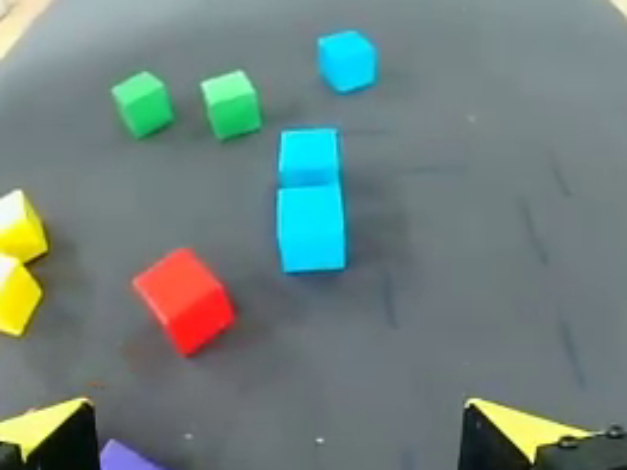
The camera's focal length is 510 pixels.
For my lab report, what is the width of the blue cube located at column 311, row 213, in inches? It's about 1.2 in across.
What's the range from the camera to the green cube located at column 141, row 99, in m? 0.321 m or so.
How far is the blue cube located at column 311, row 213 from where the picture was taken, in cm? 23.2 cm, roughly.
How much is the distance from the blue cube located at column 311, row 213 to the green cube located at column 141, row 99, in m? 0.164 m or so.
